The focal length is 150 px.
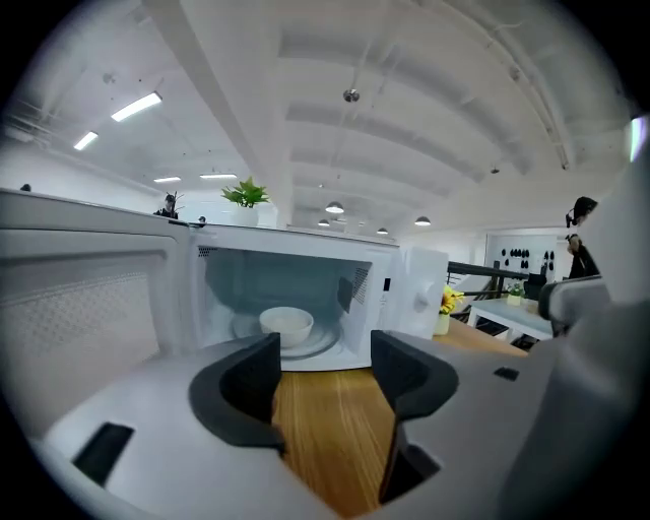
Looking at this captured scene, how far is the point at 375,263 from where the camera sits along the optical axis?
0.245 meters

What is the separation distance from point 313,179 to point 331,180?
554 millimetres

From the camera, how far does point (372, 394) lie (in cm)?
21.0

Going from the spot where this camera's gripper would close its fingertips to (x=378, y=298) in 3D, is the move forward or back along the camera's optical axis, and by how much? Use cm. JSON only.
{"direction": "forward", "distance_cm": 14.3}

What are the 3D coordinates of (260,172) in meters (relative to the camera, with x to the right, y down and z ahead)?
(-1.033, -1.419, 2.137)

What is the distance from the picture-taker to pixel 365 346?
257 mm

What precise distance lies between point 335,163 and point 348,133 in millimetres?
977

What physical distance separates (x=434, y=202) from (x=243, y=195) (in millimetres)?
6216

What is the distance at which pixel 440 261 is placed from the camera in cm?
23.0

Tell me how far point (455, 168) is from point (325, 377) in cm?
500.4

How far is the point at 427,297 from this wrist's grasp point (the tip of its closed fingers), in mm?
186

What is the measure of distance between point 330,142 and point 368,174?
1445mm

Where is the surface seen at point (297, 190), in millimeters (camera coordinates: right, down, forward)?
(-960, -2401, 4887)

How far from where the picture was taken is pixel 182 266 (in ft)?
0.552

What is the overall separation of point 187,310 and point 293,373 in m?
0.212

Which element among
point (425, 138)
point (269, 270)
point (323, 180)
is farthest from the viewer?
point (323, 180)

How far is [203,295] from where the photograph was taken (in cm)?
21.8

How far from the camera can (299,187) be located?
186.74 inches

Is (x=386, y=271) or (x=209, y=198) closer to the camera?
(x=386, y=271)

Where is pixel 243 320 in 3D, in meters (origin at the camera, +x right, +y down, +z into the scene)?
(-0.188, 0.137, 0.315)

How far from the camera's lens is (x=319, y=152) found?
331.1cm

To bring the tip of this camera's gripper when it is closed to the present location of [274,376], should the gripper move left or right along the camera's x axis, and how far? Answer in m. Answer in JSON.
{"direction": "left", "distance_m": 0.037}

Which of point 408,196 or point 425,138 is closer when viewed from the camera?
point 425,138

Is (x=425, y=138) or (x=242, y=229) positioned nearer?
(x=242, y=229)

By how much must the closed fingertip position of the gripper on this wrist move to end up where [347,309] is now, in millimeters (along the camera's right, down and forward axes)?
(44, 58, 231)

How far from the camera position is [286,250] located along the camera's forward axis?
218 millimetres

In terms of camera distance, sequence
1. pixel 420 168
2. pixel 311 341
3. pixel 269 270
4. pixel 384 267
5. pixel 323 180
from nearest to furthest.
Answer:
1. pixel 384 267
2. pixel 311 341
3. pixel 269 270
4. pixel 420 168
5. pixel 323 180
